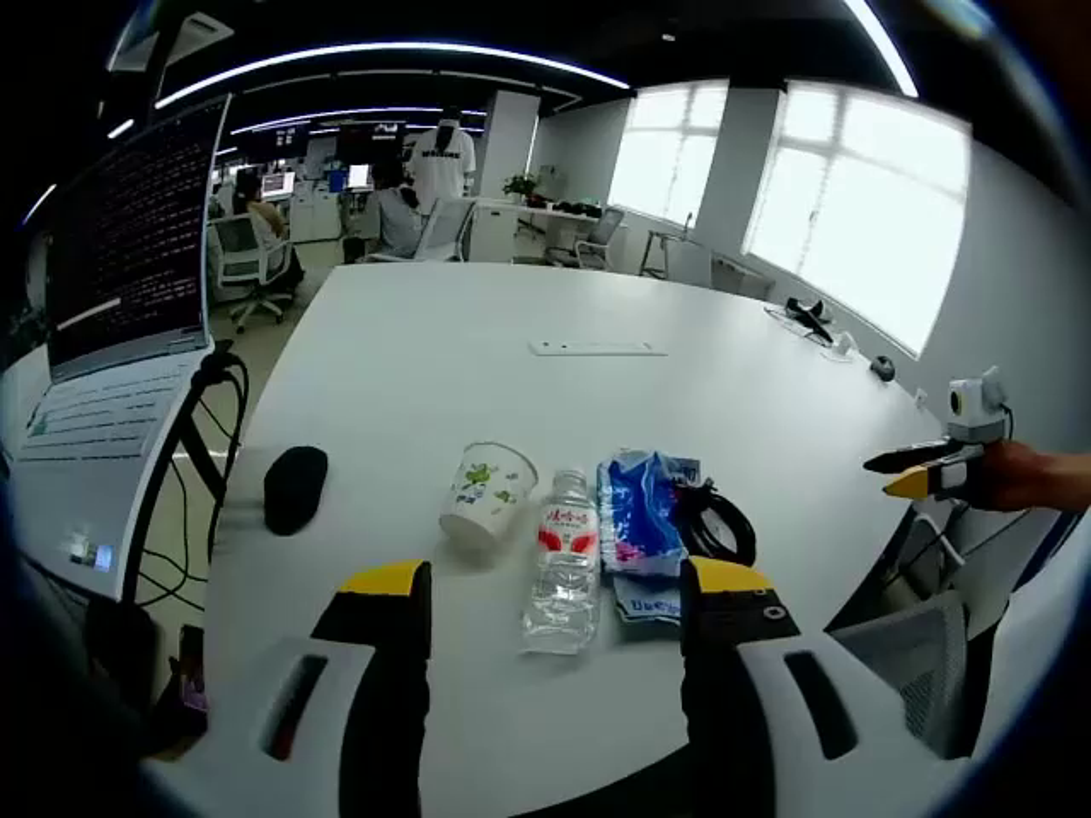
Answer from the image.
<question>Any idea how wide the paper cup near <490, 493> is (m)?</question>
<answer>Around 0.061 metres across.</answer>
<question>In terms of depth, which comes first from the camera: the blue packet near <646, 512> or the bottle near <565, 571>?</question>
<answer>the bottle</answer>
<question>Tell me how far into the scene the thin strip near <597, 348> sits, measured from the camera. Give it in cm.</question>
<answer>I'd estimate 67.7 centimetres.</answer>
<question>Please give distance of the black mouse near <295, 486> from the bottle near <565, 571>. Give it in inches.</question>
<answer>They're about 10.2 inches apart.</answer>
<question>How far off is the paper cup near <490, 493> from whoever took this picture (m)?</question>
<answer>That's 0.281 metres.</answer>
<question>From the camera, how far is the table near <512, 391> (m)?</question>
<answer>Looks like 0.505 metres.</answer>
